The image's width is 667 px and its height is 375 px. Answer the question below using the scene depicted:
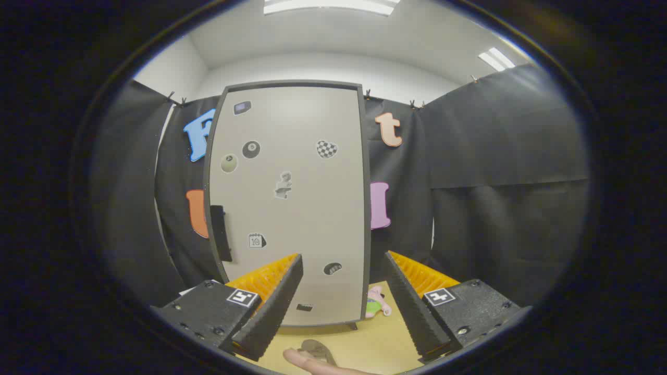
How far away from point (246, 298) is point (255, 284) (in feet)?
0.08

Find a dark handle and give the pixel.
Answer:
(220, 232)

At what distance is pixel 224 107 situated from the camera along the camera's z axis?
29.1cm

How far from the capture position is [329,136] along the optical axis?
356 millimetres

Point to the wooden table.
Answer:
(375, 339)

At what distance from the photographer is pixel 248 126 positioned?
31.0cm

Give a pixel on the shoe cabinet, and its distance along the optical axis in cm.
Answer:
[292,198], 33.7 cm

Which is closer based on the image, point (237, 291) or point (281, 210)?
point (237, 291)

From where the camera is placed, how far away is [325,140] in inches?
13.94

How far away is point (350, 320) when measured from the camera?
1.209 ft

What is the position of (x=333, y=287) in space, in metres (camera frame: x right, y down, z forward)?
(-0.013, 0.258, 0.357)

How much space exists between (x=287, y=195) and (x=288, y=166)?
0.221 ft

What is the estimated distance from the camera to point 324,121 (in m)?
0.35

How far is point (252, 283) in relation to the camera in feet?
0.29

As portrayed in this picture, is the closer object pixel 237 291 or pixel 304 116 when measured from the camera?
pixel 237 291

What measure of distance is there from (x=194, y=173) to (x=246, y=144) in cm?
80.3

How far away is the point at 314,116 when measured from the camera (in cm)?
34.8

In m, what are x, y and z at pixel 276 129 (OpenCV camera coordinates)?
(-0.134, -0.160, 0.327)

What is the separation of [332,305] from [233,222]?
13.38 inches
